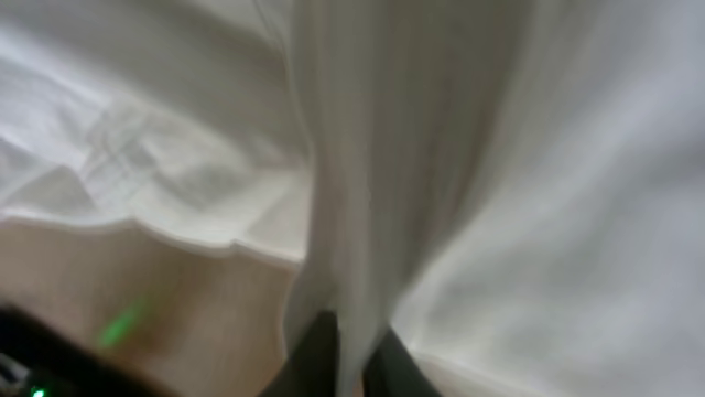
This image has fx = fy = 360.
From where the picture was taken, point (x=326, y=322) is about 8.3 centimetres away.
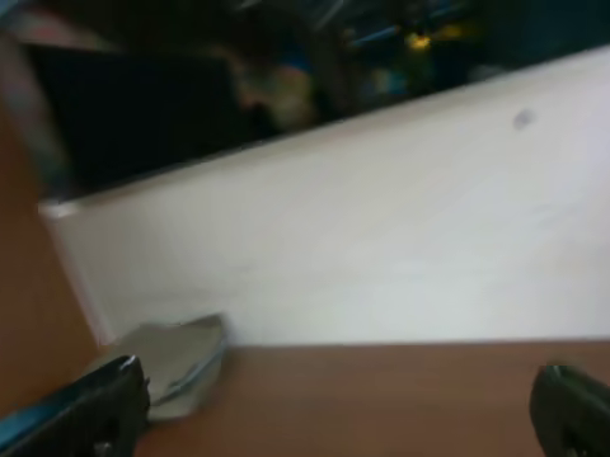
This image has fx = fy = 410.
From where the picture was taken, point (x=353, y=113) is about 63.9 centimetres away.
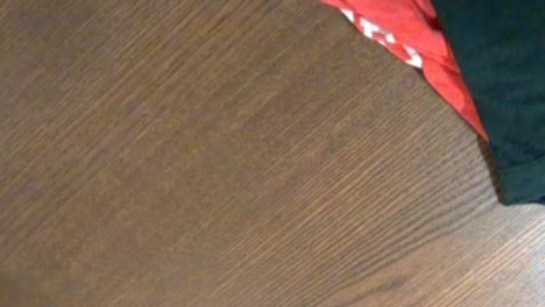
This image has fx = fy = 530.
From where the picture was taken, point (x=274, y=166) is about 31.9 centimetres away.
